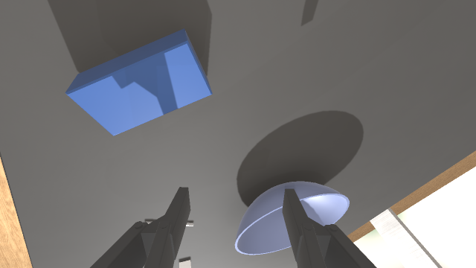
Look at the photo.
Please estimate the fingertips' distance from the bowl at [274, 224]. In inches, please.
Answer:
roughly 8.0 in
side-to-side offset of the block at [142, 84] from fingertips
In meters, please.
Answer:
Close to 0.052 m to the left.
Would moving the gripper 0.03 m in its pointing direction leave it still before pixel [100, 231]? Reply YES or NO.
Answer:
YES
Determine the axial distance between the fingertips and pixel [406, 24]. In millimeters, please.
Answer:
56 mm more.
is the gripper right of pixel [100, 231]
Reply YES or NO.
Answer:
YES
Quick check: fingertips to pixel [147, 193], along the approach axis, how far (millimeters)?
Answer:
45 mm or so.
